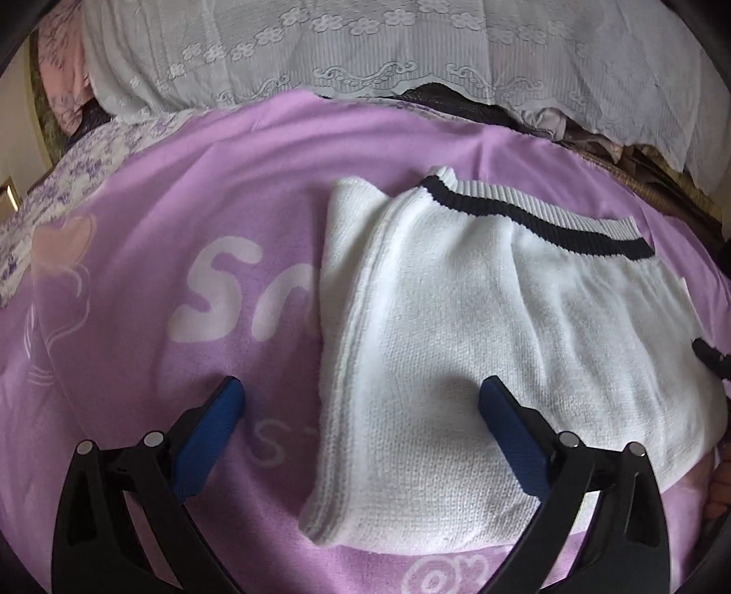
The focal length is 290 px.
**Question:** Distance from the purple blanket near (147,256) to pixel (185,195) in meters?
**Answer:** About 0.071m.

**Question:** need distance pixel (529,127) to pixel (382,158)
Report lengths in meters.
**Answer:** About 0.373m.

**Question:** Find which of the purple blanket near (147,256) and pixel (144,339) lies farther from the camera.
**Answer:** The purple blanket near (147,256).

